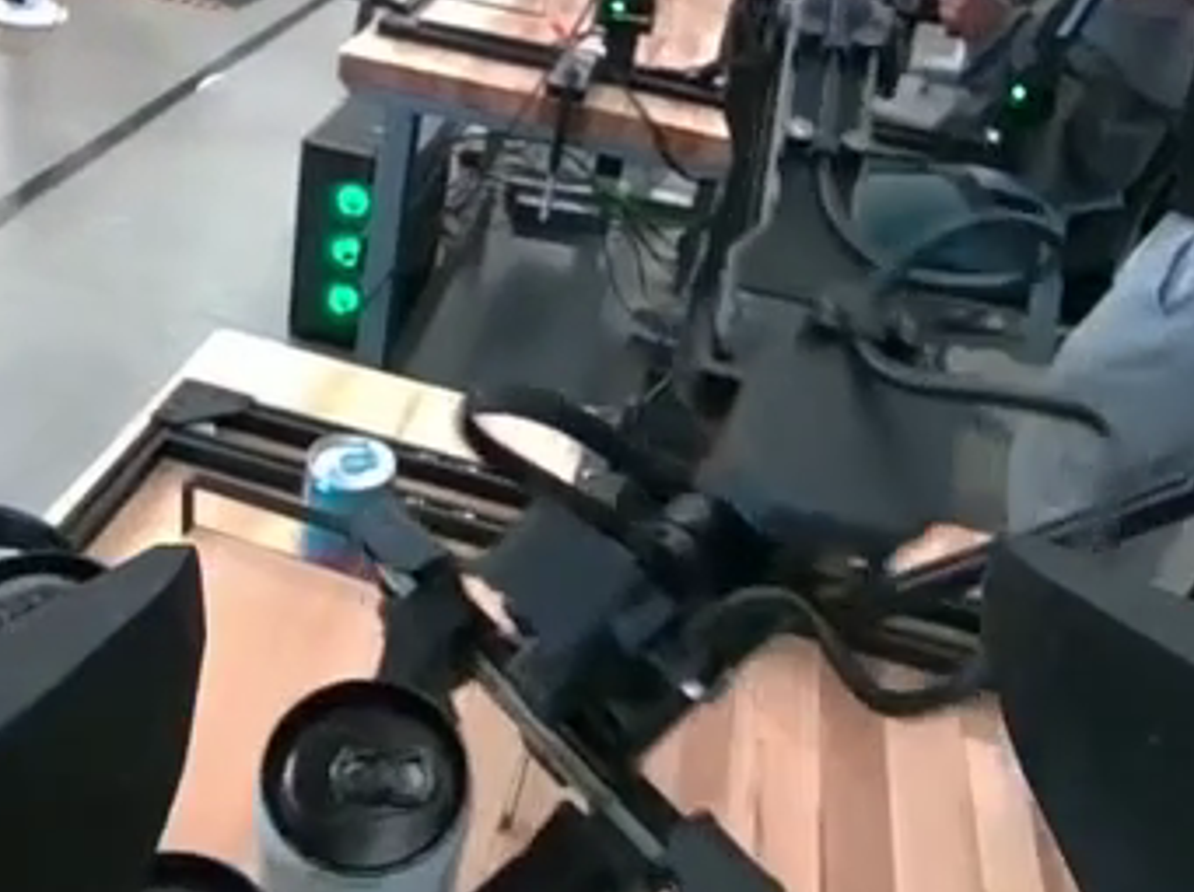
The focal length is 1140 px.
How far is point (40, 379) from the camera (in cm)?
233.6
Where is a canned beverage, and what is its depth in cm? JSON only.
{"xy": [348, 463], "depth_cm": 67.0}
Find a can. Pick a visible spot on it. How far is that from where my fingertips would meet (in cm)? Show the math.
Where the fingertips would meet: at (588, 603), depth ≈ 11.0 cm
Can: at (362, 764), depth ≈ 29.9 cm
Forward = object depth − fingertip depth = 29.9 − 11.0 = 18.9 cm
Right of the fingertips ≈ -4.2 cm
Down from the fingertips ≈ 7.6 cm
Distance = √(forward² + right² + down²) = √(18.9² + (-4.2)² + 7.6²) = 20.8 cm
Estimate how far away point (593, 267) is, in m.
2.936
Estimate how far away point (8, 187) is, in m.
3.024
